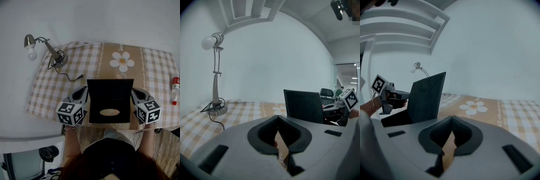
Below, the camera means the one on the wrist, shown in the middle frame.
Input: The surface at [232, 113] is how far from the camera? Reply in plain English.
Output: Relative to the camera, the surface at [232, 113] sits at a depth of 30.4 centimeters.
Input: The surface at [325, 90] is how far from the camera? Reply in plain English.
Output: Relative to the camera, the surface at [325, 90] sits at a depth of 80.8 centimeters.
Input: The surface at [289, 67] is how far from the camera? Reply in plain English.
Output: Relative to the camera, the surface at [289, 67] sits at a depth of 57.3 centimeters.
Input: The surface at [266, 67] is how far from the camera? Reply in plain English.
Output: Relative to the camera, the surface at [266, 67] sits at a depth of 51.0 centimeters.
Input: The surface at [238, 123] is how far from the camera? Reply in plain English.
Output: Relative to the camera, the surface at [238, 123] sits at a depth of 22.8 centimeters.
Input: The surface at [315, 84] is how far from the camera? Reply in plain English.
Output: Relative to the camera, the surface at [315, 84] sits at a depth of 74.7 centimeters.
